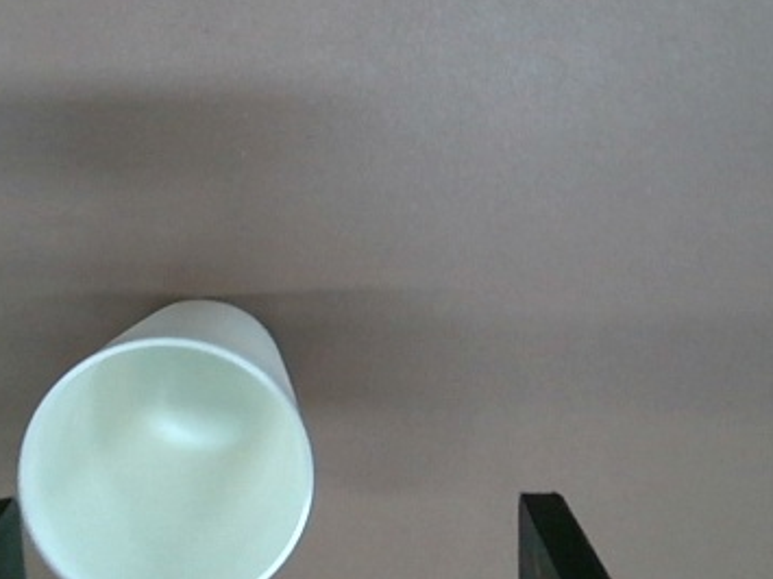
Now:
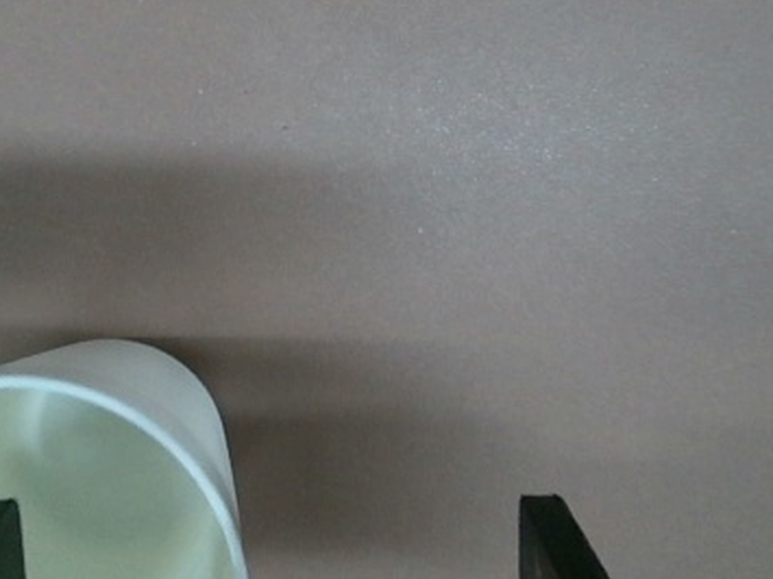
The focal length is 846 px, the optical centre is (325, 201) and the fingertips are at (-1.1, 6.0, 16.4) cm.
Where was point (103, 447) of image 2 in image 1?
[199, 377]
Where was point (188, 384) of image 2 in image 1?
[256, 329]
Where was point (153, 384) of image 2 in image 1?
[231, 330]
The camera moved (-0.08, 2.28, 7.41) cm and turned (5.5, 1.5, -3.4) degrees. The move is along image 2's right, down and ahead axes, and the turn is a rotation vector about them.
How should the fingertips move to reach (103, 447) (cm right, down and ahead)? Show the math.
In image 1: (199, 377)
Lens distortion: small
Without the rotation = (199, 377) rotated by (-5.5, -1.5, 3.4) degrees = (160, 456)
Shift in x = 160 - 103 = 57 px
Pixels from centre = 160 - 325 = -165 px
Depth = (focal length × move right - pixels from centre × move ahead) / shift = (846 × (-0.08) - (-165) × 7.41) / 57 = (-67.68 - (-1222.65)) / 57 = 1154.97 / 57 = 20.3 cm
Right of the camera = (x - centre x) × depth / focal length = (103 - 325) × 20.3 / 846 = -5.3 cm
Down from the camera = (y - centre y) × depth / focal length = (447 - 201) × 20.3 / 846 = 5.9 cm
From the fingertips = (right, down, depth) - fingertips = (-5.3, 5.9, 20.3) - (-1.1, 6.0, 16.4) = (-4.2, -0.1, 3.9) cm
Between the fingers? no
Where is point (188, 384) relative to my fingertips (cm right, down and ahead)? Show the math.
In image 1: (256, 329)
Lens distortion: small
Without the rotation = (256, 329) rotated by (-5.5, -1.5, 3.4) degrees = (222, 409)
Shift in x = 222 - 188 = 34 px
Pixels from centre = 222 - 325 = -103 px
Depth = (focal length × move right - pixels from centre × move ahead) / shift = (846 × (-0.08) - (-103) × 7.41) / 34 = (-67.68 - (-763.23)) / 34 = 695.55 / 34 = 20.5 cm
Right of the camera = (x - centre x) × depth / focal length = (188 - 325) × 20.5 / 846 = -3.3 cm
Down from the camera = (y - centre y) × depth / focal length = (384 - 201) × 20.5 / 846 = 4.4 cm
From the fingertips = (right, down, depth) - fingertips = (-3.3, 4.4, 20.5) - (-1.1, 6.0, 16.4) = (-2.2, -1.6, 4.1) cm
Between the fingers? no
